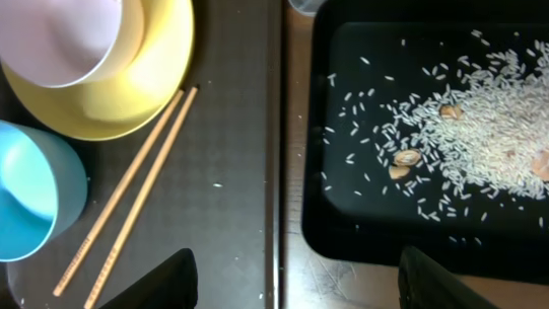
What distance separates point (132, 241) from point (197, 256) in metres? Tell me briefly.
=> About 0.065 m apart.
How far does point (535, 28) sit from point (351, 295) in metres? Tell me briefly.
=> Around 0.246 m.
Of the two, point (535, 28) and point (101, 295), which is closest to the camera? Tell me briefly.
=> That would be point (535, 28).
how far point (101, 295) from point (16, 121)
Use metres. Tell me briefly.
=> I'd say 0.187 m.
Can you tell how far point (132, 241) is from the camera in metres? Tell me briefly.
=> 0.312 m from the camera.
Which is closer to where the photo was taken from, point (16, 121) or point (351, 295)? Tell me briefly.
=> The nearer one is point (351, 295).
